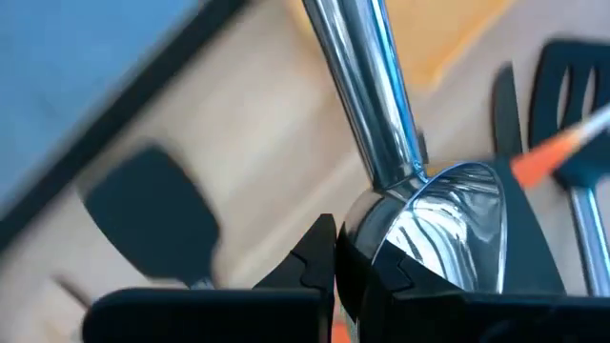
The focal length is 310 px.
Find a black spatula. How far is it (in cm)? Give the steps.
Location: (152, 219)
Edges: (116, 169), (211, 283)
Apparent span = √((211 - 116)² + (283 - 169)²) = 148 px
Physical span ≈ 11.9 cm
Depth = focal length · physical span / apparent span = 310 · 11.9 / 148 = 24.9 cm
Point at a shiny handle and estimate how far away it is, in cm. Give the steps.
Location: (362, 86)
Edges: (341, 102), (402, 78)
Apparent span = √((402 - 341)² + (102 - 78)²) = 66 px
Physical span ≈ 1.7 cm
Depth = focal length · physical span / apparent span = 310 · 1.7 / 66 = 8.0 cm
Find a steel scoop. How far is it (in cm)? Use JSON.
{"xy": [438, 229], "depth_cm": 10.1}
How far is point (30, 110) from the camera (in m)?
0.26
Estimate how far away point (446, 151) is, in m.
0.24
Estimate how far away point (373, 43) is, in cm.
7.6
